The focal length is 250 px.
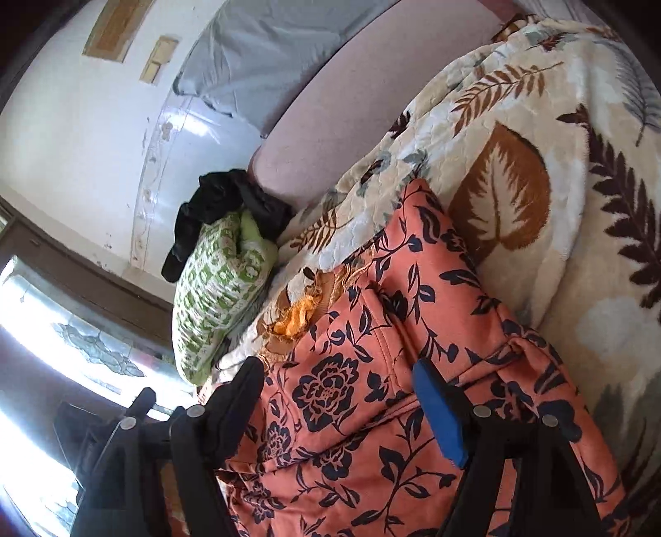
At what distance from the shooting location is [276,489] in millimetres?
220

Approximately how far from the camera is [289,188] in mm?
476

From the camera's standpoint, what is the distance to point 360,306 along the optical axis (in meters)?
0.23

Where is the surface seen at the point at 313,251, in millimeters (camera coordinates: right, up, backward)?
(-39, 71, -453)

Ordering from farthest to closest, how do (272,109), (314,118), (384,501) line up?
(272,109) > (314,118) > (384,501)

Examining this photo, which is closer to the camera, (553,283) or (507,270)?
(553,283)

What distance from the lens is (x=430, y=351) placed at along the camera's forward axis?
0.522 ft

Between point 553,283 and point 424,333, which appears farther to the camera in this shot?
point 424,333

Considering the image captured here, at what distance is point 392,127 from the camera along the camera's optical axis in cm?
36.2

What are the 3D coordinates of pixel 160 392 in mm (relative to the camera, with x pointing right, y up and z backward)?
(-795, -461, -884)

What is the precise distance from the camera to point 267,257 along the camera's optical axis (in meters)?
0.50

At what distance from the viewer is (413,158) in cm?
30.1

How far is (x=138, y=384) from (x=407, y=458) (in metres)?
1.20

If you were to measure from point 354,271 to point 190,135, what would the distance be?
74.4 centimetres

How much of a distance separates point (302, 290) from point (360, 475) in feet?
0.95

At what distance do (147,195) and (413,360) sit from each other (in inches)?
42.44

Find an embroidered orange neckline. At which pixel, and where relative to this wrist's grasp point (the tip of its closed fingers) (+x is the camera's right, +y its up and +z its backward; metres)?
(298,318), offset (-0.053, -0.002, -0.224)

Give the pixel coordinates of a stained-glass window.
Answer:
[83,343]

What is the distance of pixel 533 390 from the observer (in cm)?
9.0
